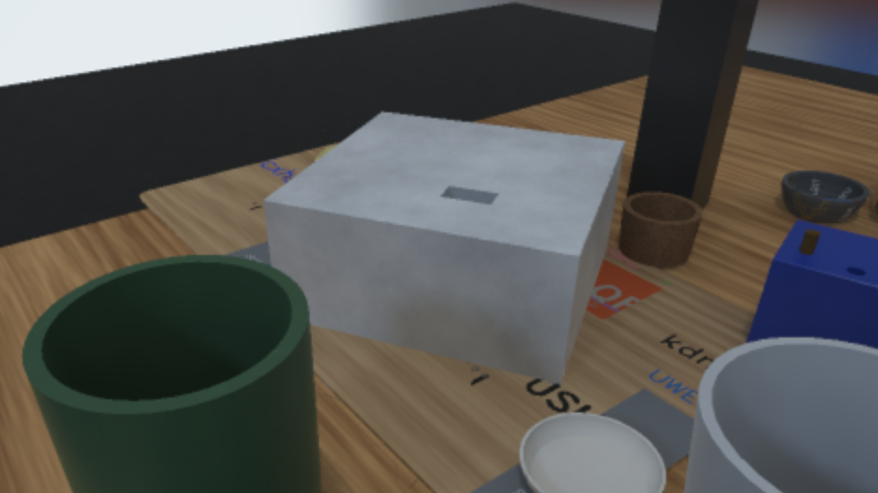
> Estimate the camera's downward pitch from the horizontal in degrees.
28°
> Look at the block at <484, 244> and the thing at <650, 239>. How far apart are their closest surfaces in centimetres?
0.5 centimetres
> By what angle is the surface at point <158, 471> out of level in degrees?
89°
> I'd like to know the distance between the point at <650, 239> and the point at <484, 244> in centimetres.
15.8 centimetres
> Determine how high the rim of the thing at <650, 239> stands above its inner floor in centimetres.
2.8 centimetres
